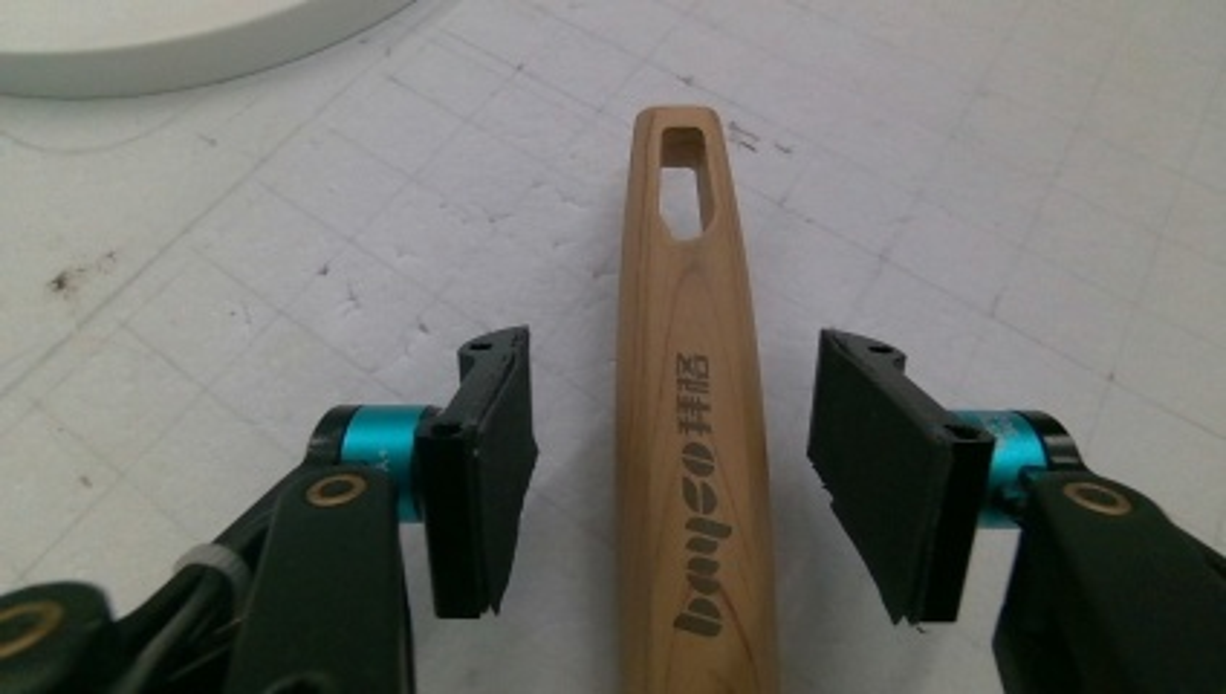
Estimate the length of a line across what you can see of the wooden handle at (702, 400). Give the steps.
True size ≈ 2.2 cm
Edge pixels: (617, 402), (762, 399)
Size in pixels = √((762 - 617)² + (402 - 399)²) = 145 px
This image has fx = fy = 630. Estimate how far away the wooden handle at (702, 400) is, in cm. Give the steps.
Depth = focal length · true size / size in pixels = 630 · 2.2 / 145 = 9.6 cm
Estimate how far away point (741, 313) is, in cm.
10.0
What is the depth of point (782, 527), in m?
0.109
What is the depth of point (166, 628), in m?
0.058
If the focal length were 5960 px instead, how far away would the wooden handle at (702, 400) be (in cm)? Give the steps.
Depth = focal length · true size / size in pixels = 5960 · 2.2 / 145 = 90.4 cm
